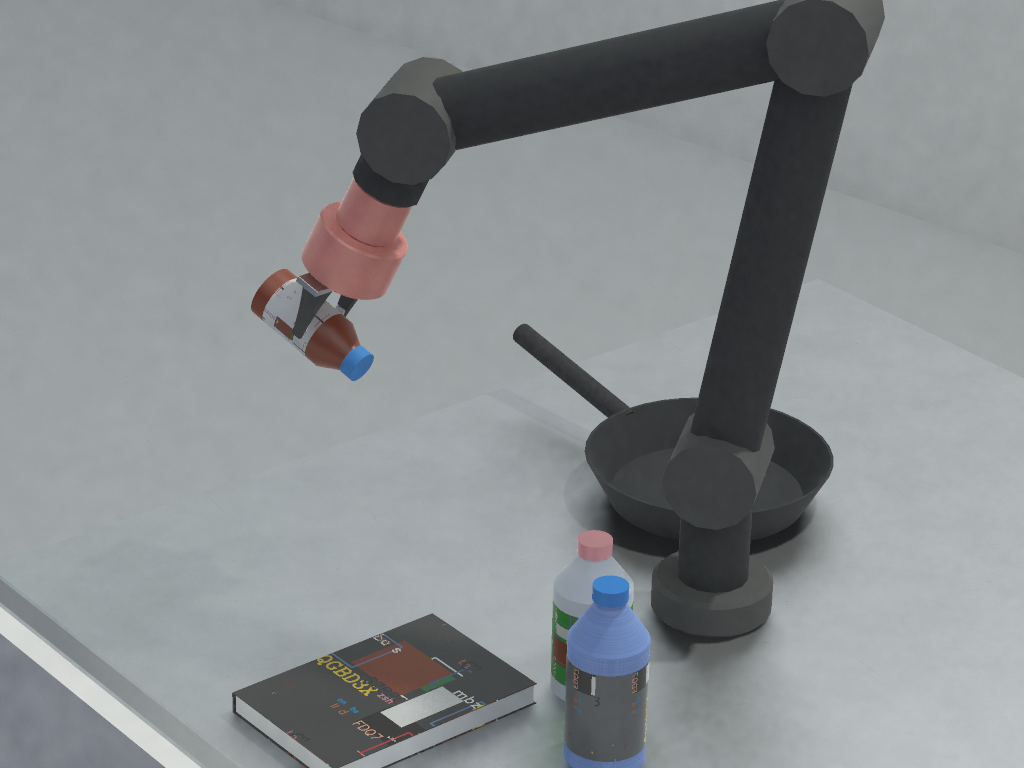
> Calculate the distance from the book near (384,697) to the bottle near (322,332).
0.3 m
> Seen from the camera, which is farther off, the book near (384,697) or pixel (537,368)?
pixel (537,368)
> Given pixel (606,451) and pixel (310,712), return the one farther from the camera.
pixel (606,451)
> Report the point-to-point distance between pixel (991,9) and pixel (438,707).
3.1 m
> In the actual world, pixel (310,712) is how far from pixel (537,368)?
2.5 m
